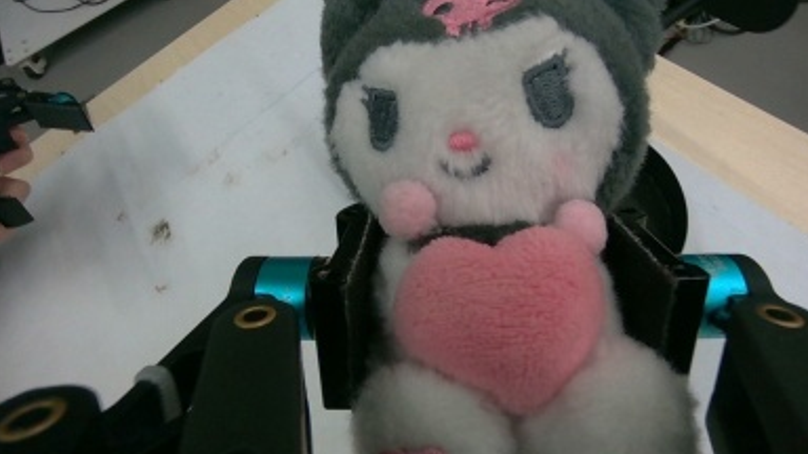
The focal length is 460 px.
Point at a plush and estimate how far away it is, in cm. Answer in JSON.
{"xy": [489, 59], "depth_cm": 7.5}
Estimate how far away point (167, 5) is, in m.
1.688
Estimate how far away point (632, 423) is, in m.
0.065
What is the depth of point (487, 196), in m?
0.077
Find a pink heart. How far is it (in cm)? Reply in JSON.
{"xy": [501, 305], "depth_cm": 6.7}
